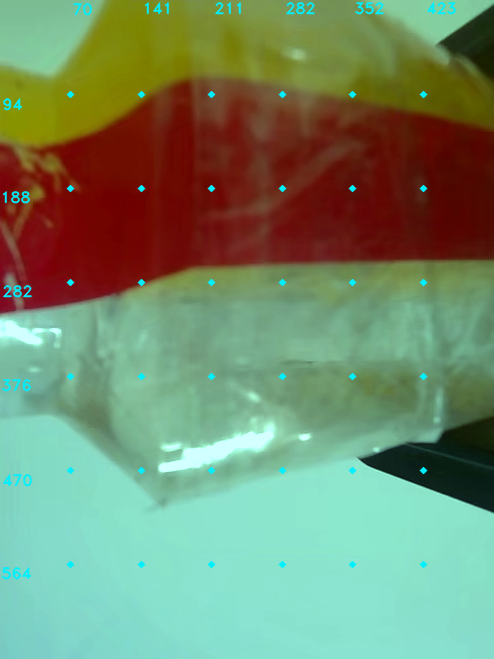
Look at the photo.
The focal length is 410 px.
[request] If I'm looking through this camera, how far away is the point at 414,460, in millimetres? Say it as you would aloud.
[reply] sixty-four millimetres
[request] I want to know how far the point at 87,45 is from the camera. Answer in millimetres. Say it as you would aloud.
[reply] two hundred twenty-three millimetres
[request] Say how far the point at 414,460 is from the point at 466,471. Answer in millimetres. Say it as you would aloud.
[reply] eight millimetres
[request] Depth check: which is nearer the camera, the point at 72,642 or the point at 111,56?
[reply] the point at 111,56
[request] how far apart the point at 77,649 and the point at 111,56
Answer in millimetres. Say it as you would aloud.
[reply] three hundred sixty-one millimetres
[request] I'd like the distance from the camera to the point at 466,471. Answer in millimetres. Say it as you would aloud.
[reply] fifty-nine millimetres
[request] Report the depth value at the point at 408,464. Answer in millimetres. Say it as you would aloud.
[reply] sixty-six millimetres
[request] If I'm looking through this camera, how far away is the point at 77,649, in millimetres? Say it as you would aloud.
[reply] two hundred fifty-six millimetres
